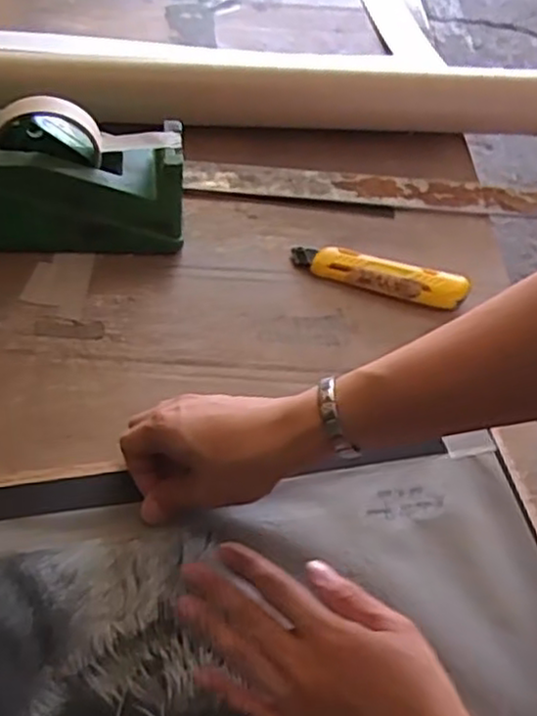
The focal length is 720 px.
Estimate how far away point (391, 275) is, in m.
0.60
